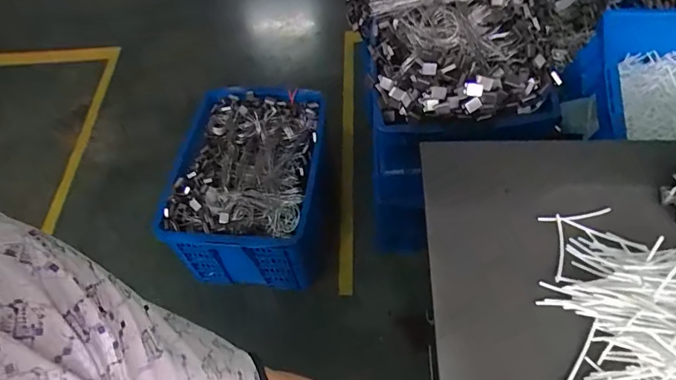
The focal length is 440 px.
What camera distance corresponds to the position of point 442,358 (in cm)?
62.4

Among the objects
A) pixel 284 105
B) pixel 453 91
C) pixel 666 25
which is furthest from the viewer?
pixel 284 105

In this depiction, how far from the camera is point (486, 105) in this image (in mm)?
974

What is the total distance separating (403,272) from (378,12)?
81.3cm

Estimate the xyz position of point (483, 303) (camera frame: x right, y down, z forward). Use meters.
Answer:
(0.215, 0.169, 0.659)

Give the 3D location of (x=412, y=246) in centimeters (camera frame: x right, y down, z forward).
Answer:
(23.9, 18.2, 142.5)

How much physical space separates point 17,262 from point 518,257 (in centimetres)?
64.7

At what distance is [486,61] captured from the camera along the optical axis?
1.057 meters

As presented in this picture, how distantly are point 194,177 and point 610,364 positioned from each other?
45.61 inches

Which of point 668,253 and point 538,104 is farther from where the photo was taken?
point 538,104

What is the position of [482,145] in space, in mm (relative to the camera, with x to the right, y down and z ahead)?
(263, -82, 808)

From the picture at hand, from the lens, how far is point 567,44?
1.438 m

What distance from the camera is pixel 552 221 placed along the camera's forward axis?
72.0 cm

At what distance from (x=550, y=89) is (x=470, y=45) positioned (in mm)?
214

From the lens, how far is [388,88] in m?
1.050

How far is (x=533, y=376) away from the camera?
0.597 metres

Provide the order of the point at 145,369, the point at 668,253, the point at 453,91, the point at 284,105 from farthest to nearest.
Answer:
the point at 284,105 > the point at 453,91 > the point at 668,253 > the point at 145,369

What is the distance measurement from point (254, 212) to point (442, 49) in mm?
738

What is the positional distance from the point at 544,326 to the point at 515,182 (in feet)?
0.800

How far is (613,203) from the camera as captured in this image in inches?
28.79

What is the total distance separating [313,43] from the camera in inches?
89.50

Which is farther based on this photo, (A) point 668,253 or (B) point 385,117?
(B) point 385,117

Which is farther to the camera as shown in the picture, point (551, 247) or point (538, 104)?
point (538, 104)
